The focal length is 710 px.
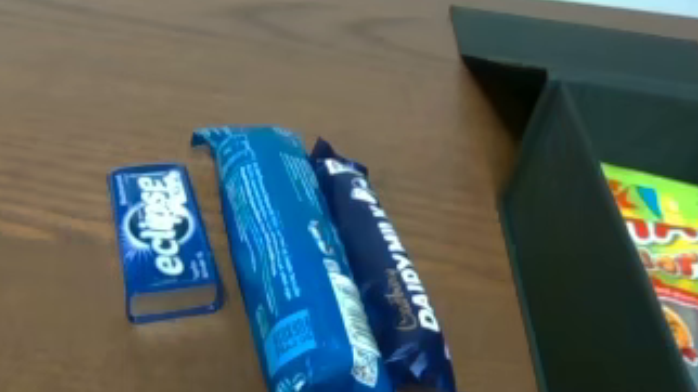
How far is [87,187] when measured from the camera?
344 mm

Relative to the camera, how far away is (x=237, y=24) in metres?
0.500

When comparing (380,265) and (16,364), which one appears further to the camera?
(380,265)

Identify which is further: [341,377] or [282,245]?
[282,245]

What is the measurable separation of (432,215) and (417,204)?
0.40 inches

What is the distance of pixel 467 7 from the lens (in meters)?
0.588

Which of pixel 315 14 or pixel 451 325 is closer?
pixel 451 325

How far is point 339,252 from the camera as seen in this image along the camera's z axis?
0.958 ft

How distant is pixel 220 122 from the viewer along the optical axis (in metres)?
0.407

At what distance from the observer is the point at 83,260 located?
12.07 inches

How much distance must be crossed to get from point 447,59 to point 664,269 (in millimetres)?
233

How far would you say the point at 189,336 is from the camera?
28.8 centimetres

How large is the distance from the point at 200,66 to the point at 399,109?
0.131 metres

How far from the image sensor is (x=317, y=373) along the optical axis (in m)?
0.240

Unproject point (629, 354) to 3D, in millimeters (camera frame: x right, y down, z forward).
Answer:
(92, 53, 249)

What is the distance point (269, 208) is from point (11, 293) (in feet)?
0.382

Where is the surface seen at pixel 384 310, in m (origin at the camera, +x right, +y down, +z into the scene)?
(0.013, 0.046, 0.287)

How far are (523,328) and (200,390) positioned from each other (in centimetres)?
14.8

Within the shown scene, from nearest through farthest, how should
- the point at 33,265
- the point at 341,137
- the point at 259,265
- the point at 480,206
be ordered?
the point at 259,265, the point at 33,265, the point at 480,206, the point at 341,137

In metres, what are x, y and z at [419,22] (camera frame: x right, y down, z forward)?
(0.052, -0.133, 0.550)

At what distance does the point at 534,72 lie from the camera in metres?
0.507

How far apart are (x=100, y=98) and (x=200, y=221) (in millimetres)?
143

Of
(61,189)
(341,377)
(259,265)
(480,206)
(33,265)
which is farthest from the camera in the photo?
(480,206)
